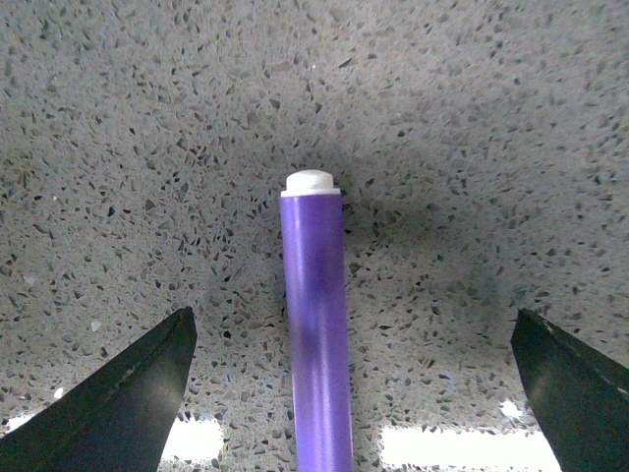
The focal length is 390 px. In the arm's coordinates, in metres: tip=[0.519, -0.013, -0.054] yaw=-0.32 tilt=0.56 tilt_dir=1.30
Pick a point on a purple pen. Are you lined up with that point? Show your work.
Purple pen: at (311, 204)
Spot straight below the gripper: (348, 324)
Offset right in the picture ≈ -0.010 m
Offset up in the picture ≈ 0.029 m
Picture right, in the arm's axes = (cos(yaw), sin(yaw)) = (cos(-0.32), sin(-0.32)) = (0.949, -0.315)
Picture up, in the arm's axes = (-sin(yaw), cos(yaw)) = (0.315, 0.949)
Move = offset right × picture right + offset up × picture up = -0.010 × (0.949, -0.315) + 0.029 × (0.315, 0.949) = (0.000, 0.031) m
New position = tip + move = (0.519, -0.013) + (0.000, 0.031) = (0.519, 0.018) m
Distance to move = √(0.000² + 0.031²) = 0.031 m
Lined up (within 0.02 m)? 0.031 ≥ 0.02, so no
